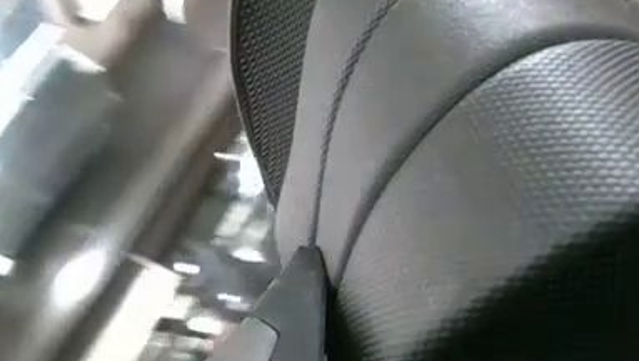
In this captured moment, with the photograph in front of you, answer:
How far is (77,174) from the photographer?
3.605 meters

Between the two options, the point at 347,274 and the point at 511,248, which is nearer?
the point at 511,248

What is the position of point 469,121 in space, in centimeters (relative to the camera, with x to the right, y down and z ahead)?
(2.0, -0.8, 7.4)

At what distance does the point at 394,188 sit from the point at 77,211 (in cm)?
388.0

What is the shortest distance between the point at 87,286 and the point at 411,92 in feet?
12.480

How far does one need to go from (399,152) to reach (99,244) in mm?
3803

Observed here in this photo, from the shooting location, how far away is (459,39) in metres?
0.081

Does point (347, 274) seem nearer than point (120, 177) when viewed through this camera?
Yes

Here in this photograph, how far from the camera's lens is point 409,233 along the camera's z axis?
0.247 feet

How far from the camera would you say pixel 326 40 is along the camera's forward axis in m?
0.111

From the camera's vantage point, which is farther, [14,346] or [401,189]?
[14,346]

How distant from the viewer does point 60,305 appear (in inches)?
135.81

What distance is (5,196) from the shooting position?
9.628ft

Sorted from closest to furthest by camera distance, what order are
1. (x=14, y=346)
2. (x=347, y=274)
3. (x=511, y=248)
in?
(x=511, y=248) < (x=347, y=274) < (x=14, y=346)

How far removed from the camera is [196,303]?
3.683 m

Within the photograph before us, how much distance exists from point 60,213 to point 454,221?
154.65 inches

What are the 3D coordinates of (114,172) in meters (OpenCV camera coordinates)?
(-1.421, -0.052, 3.659)

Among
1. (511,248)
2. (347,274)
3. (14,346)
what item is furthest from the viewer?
(14,346)

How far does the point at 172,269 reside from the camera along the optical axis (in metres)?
3.702

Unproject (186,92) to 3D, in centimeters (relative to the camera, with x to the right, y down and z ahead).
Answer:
(-95.7, -62.6, 381.6)

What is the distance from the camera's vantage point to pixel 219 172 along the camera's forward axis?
12.568 feet

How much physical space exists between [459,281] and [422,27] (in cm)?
4.3

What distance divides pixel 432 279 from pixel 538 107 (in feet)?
0.083
